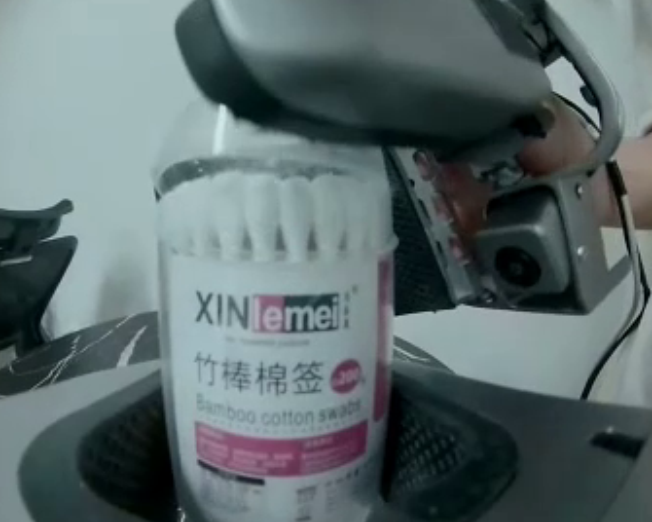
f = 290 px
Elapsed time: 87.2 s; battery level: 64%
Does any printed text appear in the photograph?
Yes, it does.

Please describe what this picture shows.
A close-up view shows a clear cylindrical container of bamboo cotton swabs with a pink and white label, surrounded by dark grey gripper parts, with a small camera and part of a person's arm on the right.

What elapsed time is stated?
87.2 s

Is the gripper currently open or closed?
The gripper appears to be open, with its jaws apart.

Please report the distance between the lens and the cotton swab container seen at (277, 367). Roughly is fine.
It's about 6 cm away.

